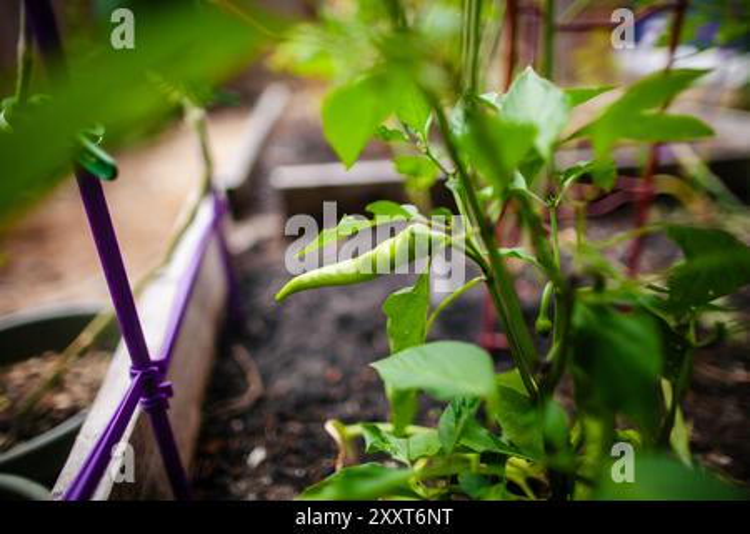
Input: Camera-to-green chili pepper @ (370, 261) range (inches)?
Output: 12.9
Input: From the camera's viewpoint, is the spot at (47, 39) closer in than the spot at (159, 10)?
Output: no
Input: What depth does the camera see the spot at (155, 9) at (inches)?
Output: 6.9
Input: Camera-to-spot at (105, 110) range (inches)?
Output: 6.3
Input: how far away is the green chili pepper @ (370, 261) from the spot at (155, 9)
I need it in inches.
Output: 7.0
